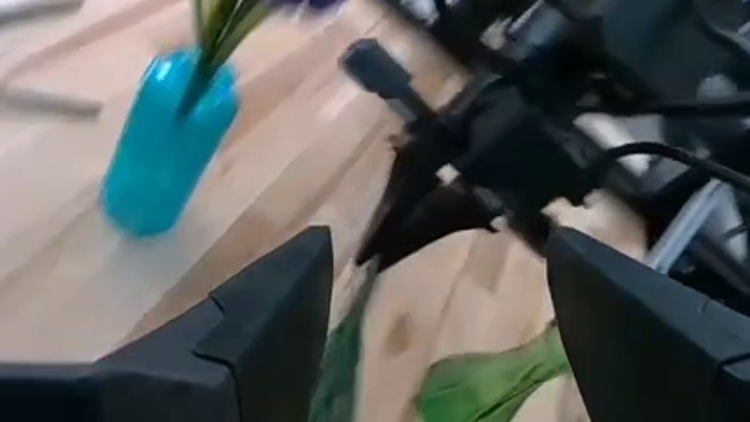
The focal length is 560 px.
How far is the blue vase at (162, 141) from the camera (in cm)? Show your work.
True span ≈ 4.9 cm
Opposite edges: (126, 124), (207, 163)
Span in pixels = √((207 - 126)² + (163 - 124)²) = 90 px
Distance = focal length × true span / span in pixels = 560 × 4.9 / 90 = 30.5 cm
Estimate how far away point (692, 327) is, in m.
0.067
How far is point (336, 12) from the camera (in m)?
0.656
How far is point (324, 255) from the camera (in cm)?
9.3
